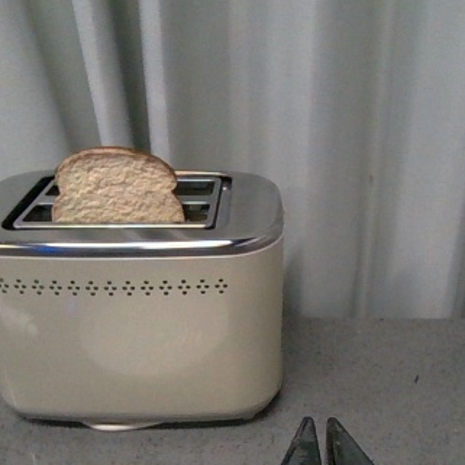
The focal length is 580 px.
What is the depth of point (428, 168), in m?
0.583
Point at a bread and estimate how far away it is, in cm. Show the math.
Location: (109, 184)
Edges: (57, 184), (176, 184)
Span in pixels = 176 - 57 = 119 px
Actual span ~ 9.1 cm
Depth = focal length * actual span / span in pixels = 580 * 9.1 / 119 = 44.4 cm
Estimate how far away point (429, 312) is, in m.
0.661
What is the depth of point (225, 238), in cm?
41.0
